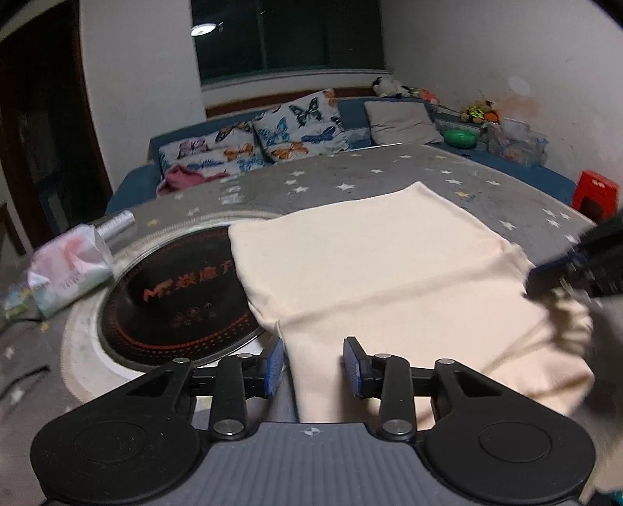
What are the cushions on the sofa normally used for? They are used to make sitting or leaning back on the sofa more comfortable.
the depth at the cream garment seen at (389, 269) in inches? Approximately 10.2 inches.
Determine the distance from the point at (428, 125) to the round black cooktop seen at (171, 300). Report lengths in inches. Roughly 94.6 inches in a straight line.
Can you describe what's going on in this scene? A black gripper is held over a table with a patterned grey cover, where a piece of pale fabric is laid out. Behind the table is a blue sofa with several cushions, and a few toys and containers sit near the wall.
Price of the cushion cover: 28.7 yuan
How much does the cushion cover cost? The cushion cover costs 28.7 yuan.
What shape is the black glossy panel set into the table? Round, like a disc
